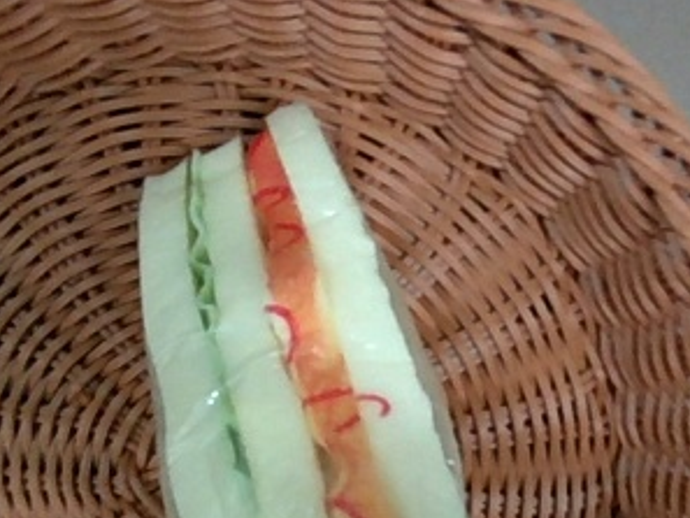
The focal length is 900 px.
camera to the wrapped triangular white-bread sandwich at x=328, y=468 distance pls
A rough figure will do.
16 cm or so.

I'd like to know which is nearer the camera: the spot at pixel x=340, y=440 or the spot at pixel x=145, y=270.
The closer one is the spot at pixel x=340, y=440.

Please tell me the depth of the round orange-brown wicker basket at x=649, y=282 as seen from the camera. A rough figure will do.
About 22 cm from the camera.

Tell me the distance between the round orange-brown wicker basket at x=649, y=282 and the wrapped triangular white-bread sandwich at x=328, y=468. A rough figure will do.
Roughly 10 cm in a straight line.

